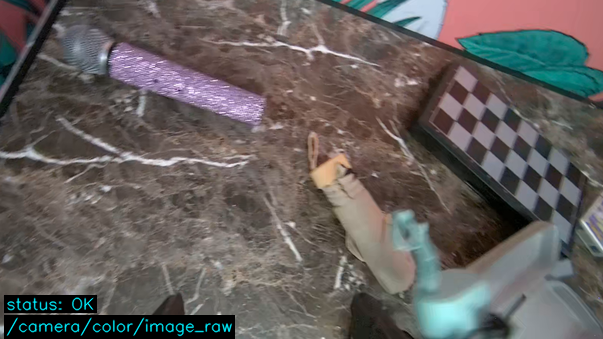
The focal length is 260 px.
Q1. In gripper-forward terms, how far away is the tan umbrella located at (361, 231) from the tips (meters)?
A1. 0.170 m

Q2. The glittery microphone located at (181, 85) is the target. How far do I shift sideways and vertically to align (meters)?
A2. Left: 0.097 m, up: 0.025 m

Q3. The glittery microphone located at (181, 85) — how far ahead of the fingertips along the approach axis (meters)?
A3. 0.246 m

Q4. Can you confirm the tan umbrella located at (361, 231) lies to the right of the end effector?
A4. Yes

